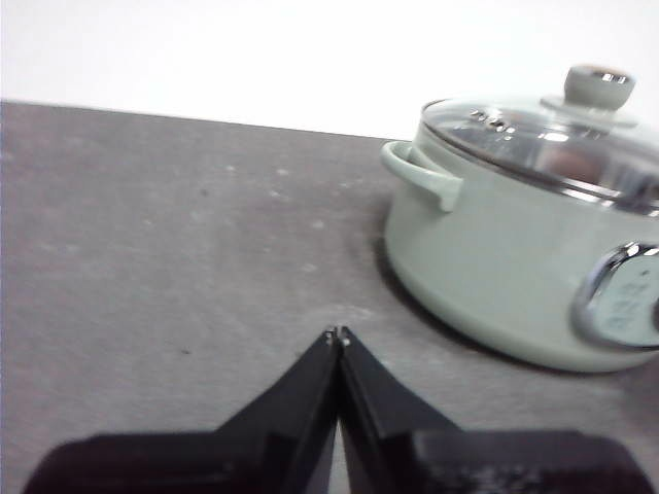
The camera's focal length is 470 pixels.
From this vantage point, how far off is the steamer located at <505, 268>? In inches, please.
About 11.6 inches.
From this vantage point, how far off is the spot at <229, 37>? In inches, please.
About 27.6 inches.
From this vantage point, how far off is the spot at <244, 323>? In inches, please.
About 13.0 inches.
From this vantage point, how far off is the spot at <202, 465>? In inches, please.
About 2.1 inches.
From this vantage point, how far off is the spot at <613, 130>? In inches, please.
About 13.0 inches.
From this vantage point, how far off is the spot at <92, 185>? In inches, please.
About 18.9 inches.
